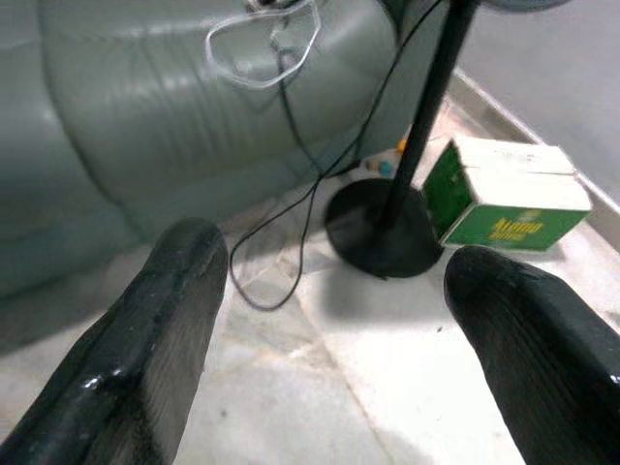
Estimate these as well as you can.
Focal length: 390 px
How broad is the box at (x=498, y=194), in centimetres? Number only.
24.3
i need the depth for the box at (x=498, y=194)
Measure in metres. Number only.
0.800
